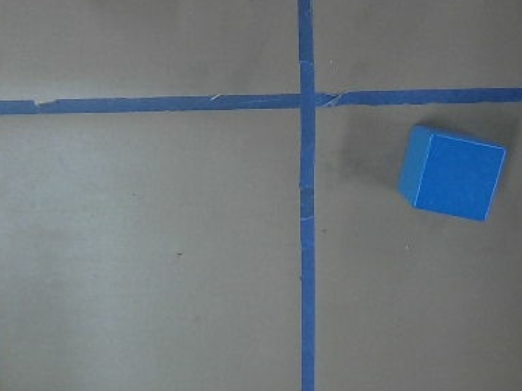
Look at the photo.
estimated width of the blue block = 0.062m
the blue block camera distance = 0.400m
